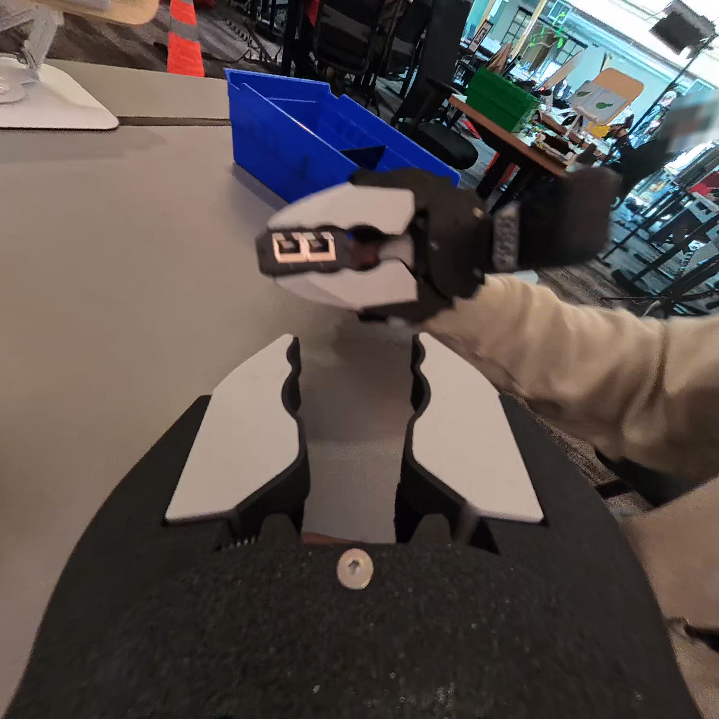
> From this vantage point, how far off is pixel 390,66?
2913 mm
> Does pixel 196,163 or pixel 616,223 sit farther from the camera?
pixel 616,223
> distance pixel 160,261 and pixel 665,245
6366 mm
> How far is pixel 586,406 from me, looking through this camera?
311 mm
